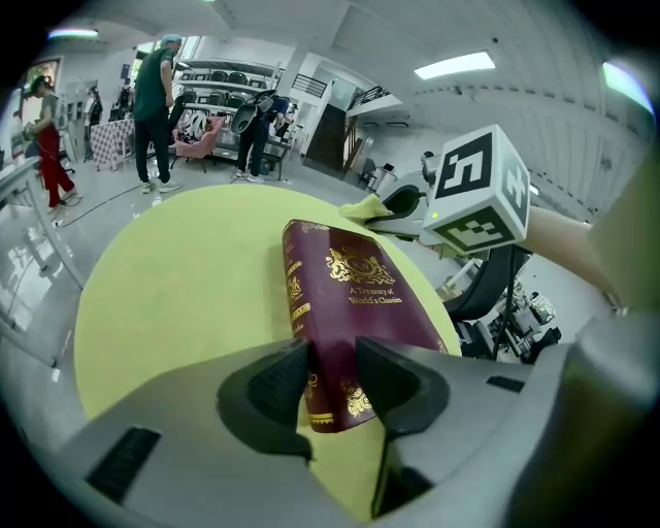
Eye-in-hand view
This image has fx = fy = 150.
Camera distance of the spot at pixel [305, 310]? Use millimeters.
120

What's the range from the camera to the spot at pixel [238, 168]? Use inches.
80.9

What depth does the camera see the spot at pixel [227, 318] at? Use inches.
4.8

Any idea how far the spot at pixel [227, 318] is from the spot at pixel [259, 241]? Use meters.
0.117

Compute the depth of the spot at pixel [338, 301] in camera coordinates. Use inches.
5.3

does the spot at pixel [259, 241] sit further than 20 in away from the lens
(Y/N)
N

